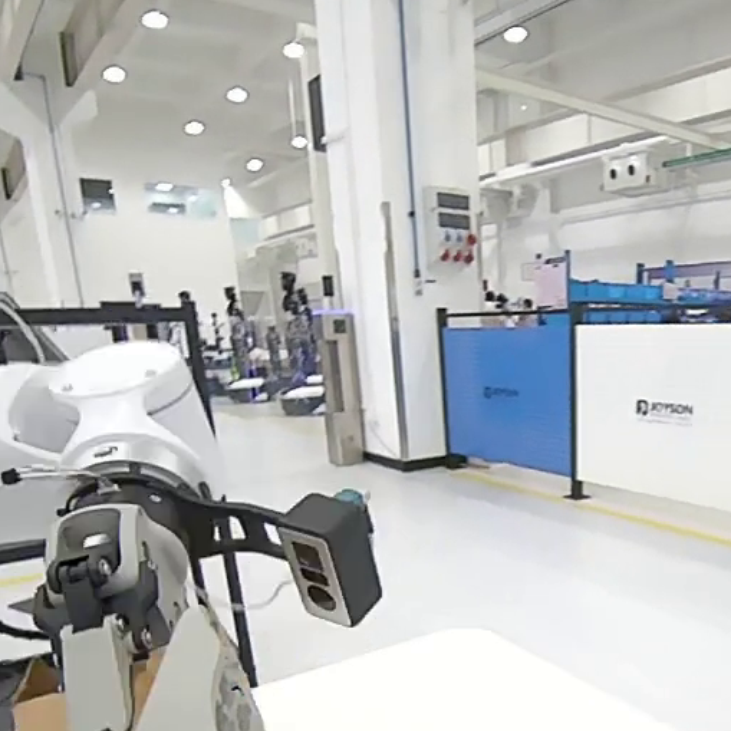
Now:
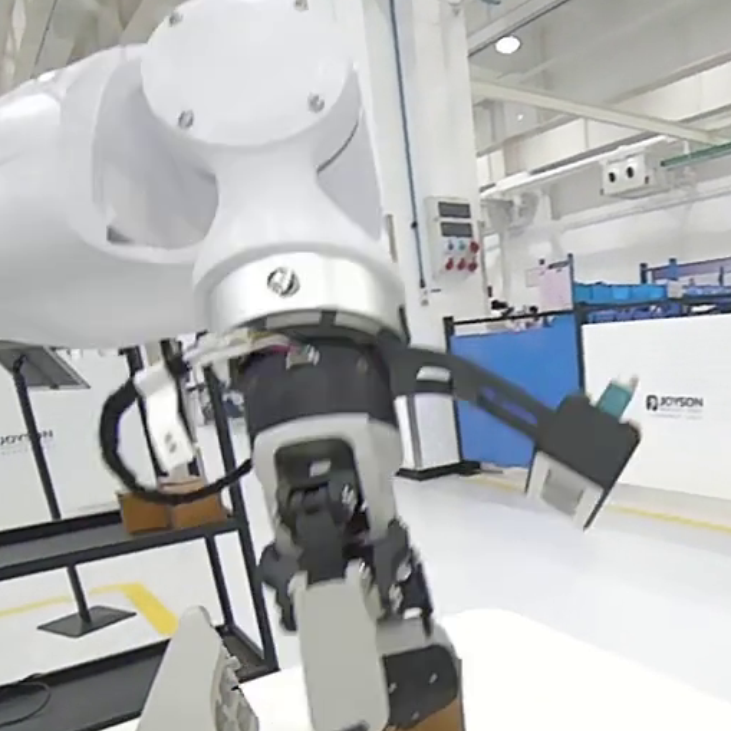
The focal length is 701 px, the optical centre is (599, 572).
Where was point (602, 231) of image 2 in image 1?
[600, 228]
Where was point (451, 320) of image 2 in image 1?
[444, 312]
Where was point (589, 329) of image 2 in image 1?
[583, 329]
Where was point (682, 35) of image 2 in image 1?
[691, 36]
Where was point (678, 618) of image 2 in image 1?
[658, 626]
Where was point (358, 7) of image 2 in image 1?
out of view
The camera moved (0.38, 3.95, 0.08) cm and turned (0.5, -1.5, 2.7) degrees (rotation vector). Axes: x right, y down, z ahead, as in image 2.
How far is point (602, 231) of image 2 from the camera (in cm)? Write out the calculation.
Match in image 1: (600, 228)
Lens distortion: too large to triangulate
Estimated depth: about 556.2 cm
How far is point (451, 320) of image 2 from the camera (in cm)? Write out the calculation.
Match in image 1: (444, 312)
Lens distortion: small
With the camera's turn undone = (444, 312) rotated by (-0.5, 1.5, -2.7) degrees = (452, 327)
Parallax in y = 327 - 320 = 7 px, too small to triangulate
Estimated depth: about 419.1 cm
